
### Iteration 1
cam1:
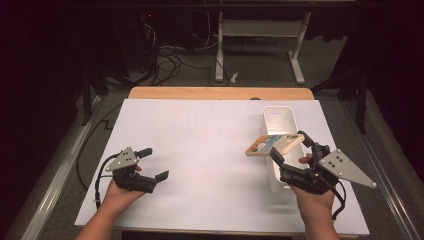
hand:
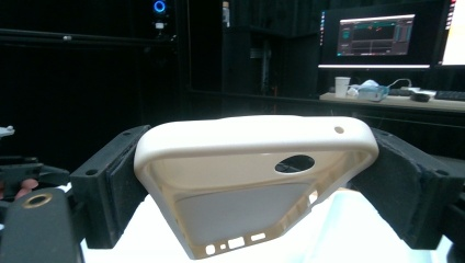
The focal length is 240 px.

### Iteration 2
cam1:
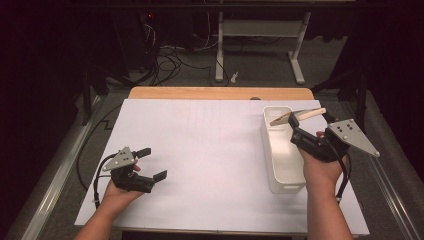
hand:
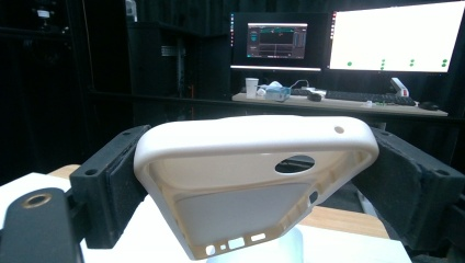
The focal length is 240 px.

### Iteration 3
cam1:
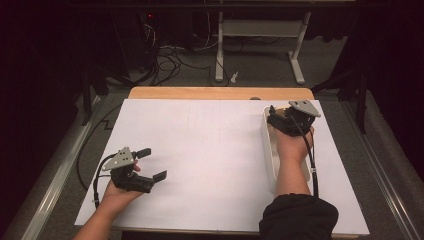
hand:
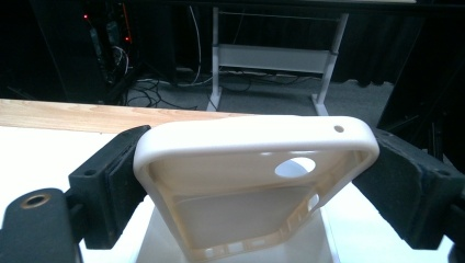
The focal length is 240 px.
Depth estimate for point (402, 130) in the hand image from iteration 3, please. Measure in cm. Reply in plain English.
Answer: Looks like 118.4 cm.
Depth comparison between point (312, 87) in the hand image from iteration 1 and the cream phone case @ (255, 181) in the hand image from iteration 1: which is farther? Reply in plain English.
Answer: Point (312, 87) in the hand image from iteration 1 is farther.
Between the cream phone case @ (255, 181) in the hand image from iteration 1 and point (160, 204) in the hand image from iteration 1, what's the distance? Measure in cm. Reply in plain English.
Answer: About 3.8 cm apart.
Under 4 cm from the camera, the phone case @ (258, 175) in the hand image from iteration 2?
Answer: No
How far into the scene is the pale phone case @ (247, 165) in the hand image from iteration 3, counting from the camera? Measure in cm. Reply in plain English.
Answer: Depth: 8.5 cm.
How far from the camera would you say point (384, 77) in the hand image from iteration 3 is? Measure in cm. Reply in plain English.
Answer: I'd say 203.2 cm.
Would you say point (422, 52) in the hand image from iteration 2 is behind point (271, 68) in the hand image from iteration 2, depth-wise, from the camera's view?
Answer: No
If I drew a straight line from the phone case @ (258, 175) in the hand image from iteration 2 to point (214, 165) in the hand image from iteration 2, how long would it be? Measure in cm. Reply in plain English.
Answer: My estimate is 2.1 cm.
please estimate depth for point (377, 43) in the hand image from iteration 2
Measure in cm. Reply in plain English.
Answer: 133.5 cm.
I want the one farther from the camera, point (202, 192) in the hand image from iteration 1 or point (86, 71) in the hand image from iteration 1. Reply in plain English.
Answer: Point (86, 71) in the hand image from iteration 1, by depth.
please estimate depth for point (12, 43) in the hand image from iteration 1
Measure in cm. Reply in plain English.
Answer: Point (12, 43) in the hand image from iteration 1 sits about 93.3 cm away.
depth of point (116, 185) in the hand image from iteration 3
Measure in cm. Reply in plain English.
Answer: Somewhere near 6.9 cm.
